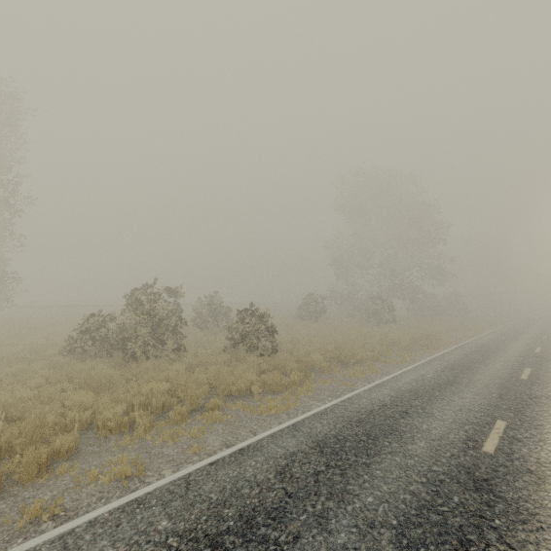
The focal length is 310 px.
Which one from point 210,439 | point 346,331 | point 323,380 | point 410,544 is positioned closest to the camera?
point 410,544

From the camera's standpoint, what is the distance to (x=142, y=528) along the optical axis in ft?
13.2

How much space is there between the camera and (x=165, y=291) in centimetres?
1655

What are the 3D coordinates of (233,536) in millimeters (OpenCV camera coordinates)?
(-515, 3150, 3886)

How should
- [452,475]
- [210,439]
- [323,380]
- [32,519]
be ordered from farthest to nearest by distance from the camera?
[323,380], [210,439], [452,475], [32,519]

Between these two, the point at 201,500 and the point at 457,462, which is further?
the point at 457,462

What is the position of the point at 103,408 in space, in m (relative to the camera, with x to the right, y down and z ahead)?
(-4.37, 3.37, 8.00)

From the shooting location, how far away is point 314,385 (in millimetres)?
10703

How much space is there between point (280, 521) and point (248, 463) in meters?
1.52

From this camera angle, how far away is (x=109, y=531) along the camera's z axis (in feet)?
13.1

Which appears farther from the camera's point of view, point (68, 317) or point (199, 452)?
point (68, 317)

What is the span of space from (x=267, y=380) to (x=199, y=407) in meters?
2.32

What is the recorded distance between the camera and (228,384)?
9530mm

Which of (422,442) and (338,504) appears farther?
(422,442)

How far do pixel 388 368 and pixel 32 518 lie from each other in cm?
1235

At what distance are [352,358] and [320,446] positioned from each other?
8.38 m

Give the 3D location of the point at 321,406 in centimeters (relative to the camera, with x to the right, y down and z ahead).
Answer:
(123, 351, 853)

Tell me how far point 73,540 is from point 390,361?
13098mm

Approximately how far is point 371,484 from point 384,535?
3.42 feet

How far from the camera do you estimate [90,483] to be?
5221 millimetres

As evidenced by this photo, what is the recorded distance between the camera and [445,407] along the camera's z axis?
8.36 metres
